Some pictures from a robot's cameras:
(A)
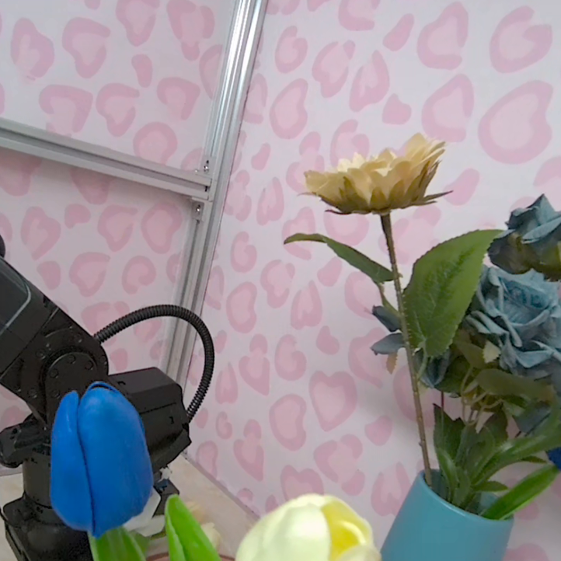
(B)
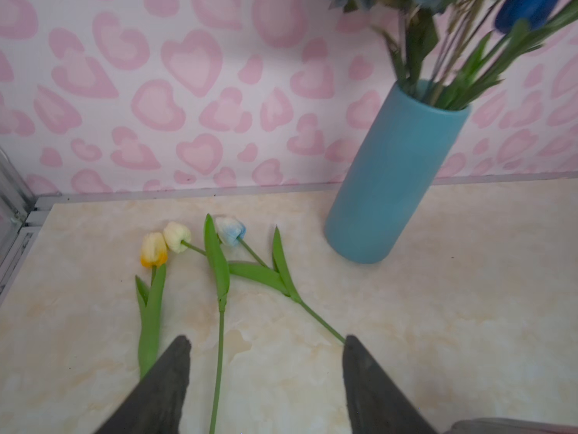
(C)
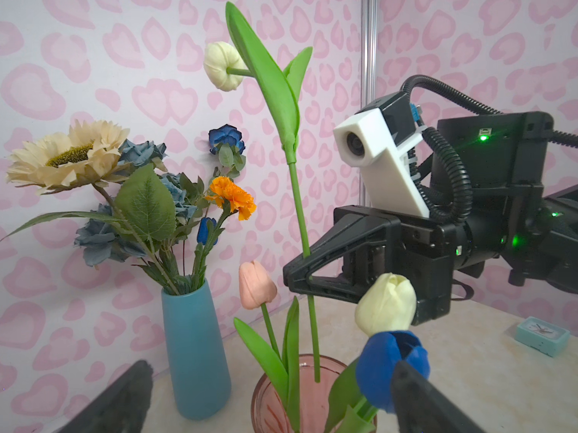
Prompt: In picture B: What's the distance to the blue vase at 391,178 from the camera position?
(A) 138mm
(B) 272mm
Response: B

